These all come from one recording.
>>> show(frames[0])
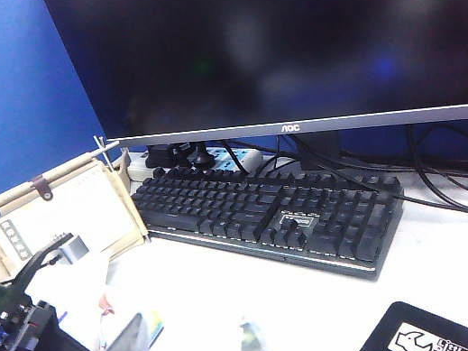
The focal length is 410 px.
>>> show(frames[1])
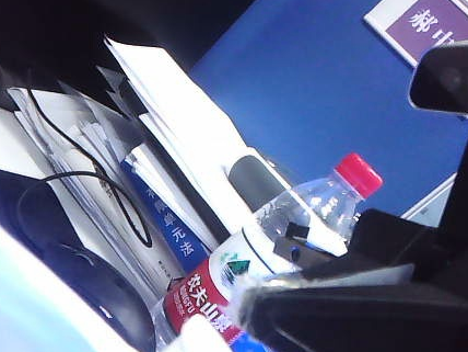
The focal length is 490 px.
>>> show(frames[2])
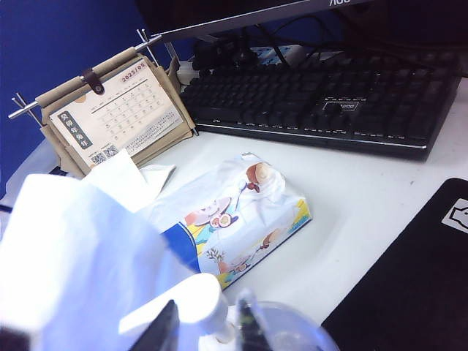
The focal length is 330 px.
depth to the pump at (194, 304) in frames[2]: 5 inches
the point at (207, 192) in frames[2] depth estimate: 12 inches
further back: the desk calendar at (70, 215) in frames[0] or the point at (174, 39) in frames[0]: the desk calendar at (70, 215) in frames[0]
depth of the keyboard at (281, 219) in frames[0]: 21 inches
